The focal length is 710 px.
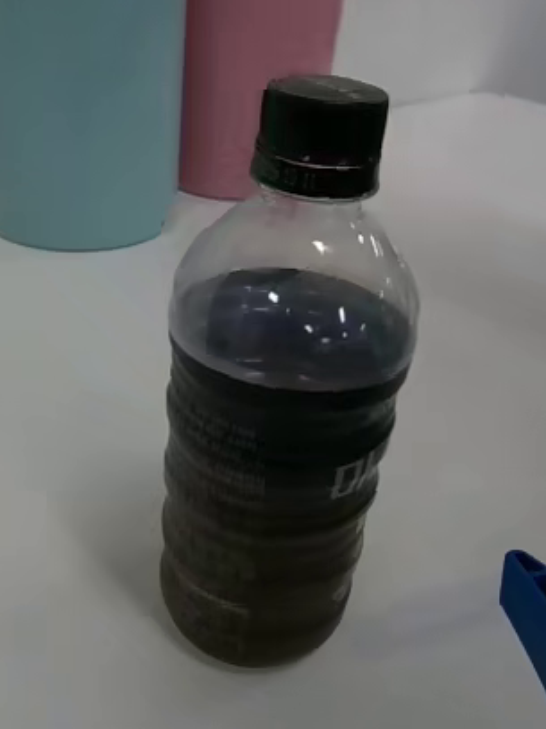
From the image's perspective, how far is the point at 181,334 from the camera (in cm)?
18.4

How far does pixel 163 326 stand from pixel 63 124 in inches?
5.95

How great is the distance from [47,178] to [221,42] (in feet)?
0.578

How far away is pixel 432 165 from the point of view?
73.3cm

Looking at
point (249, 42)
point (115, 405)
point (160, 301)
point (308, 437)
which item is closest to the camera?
point (308, 437)

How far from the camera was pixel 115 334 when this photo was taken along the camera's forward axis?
41.2 centimetres

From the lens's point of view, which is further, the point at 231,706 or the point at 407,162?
the point at 407,162

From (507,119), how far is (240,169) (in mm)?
502

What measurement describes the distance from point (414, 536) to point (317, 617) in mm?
80

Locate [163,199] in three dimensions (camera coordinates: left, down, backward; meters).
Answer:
(0.082, -0.123, -0.525)

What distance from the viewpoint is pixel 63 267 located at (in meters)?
0.475

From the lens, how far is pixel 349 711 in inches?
9.04

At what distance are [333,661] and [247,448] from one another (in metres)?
0.105

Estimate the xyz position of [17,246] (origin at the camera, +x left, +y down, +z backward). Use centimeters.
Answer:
(18.4, -8.5, -49.8)

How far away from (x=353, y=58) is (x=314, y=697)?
75.9 cm

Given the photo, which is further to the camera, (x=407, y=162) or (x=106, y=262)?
(x=407, y=162)

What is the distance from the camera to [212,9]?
1.714ft

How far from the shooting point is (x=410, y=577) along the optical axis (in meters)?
0.280

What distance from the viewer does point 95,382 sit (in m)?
0.369

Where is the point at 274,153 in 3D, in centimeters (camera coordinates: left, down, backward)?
(0.0, -4.9, -16.3)

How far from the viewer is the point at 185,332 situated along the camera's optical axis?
7.17 inches

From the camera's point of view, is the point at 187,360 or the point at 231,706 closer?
the point at 187,360

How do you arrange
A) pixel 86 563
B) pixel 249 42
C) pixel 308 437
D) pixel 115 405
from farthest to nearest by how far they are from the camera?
pixel 249 42 > pixel 115 405 > pixel 86 563 > pixel 308 437
